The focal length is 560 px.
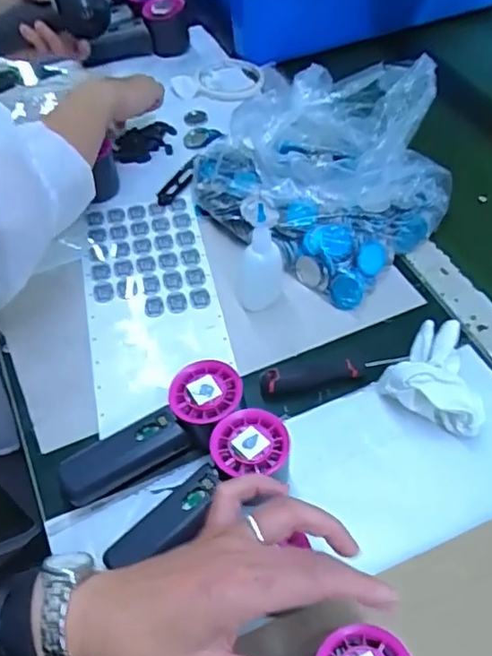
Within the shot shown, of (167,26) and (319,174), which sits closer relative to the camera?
(319,174)

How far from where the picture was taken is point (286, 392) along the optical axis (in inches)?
18.86

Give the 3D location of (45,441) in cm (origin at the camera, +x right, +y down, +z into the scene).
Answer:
(-17.2, 9.9, 47.3)

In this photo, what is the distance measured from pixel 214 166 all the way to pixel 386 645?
50.6cm

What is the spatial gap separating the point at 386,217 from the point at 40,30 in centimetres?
46.6

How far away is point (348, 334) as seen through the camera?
531mm

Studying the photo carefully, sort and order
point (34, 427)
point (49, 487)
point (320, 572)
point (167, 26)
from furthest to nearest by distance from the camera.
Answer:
point (167, 26) → point (34, 427) → point (49, 487) → point (320, 572)

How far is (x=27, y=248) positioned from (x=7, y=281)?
0.045 meters

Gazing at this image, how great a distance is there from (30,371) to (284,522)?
32.1 cm

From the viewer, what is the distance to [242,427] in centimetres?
40.7

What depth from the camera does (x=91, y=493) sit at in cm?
41.6

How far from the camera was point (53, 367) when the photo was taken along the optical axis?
1.750ft

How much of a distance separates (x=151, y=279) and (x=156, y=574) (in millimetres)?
353

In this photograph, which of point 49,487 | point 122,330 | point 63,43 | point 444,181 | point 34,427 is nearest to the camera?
point 49,487

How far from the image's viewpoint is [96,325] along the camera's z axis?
1.811ft

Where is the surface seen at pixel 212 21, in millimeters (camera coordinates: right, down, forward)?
(-51, -455, 976)

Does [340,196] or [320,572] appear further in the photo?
[340,196]

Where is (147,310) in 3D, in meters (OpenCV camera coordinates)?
(-0.095, -0.012, 0.556)

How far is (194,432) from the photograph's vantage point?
43.7 centimetres

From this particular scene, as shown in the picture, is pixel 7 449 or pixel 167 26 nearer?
pixel 7 449

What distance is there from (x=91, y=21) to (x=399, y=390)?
1.982 ft

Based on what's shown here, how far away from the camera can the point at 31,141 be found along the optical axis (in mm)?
506

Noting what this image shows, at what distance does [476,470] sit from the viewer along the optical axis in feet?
1.435
